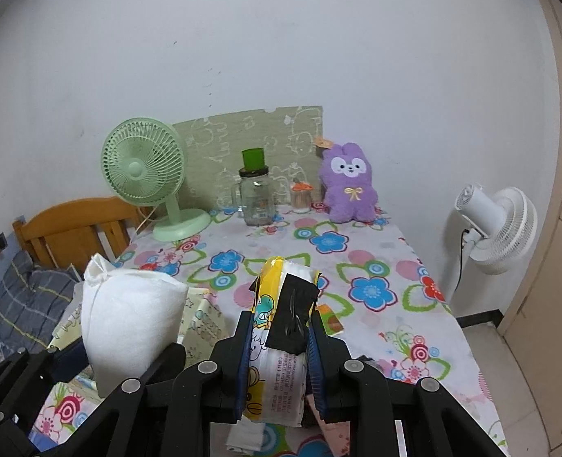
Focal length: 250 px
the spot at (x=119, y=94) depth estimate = 59 cm.
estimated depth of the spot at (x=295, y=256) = 49 cm.
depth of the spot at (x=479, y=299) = 93 cm.
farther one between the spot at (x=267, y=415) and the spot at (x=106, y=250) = The spot at (x=106, y=250).
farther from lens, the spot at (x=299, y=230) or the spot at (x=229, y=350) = The spot at (x=299, y=230).
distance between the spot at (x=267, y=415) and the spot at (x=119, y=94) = 87 cm.
